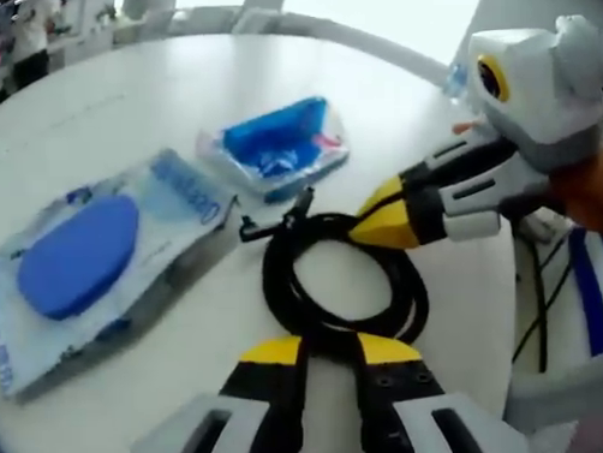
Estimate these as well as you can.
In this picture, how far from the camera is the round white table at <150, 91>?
About 30.6 cm.
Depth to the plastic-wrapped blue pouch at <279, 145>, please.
About 22.1 cm.
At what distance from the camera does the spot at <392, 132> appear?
About 36.2 cm.
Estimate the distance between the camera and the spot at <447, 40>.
About 137.9 cm.
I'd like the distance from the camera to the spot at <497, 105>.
About 9.5 cm.
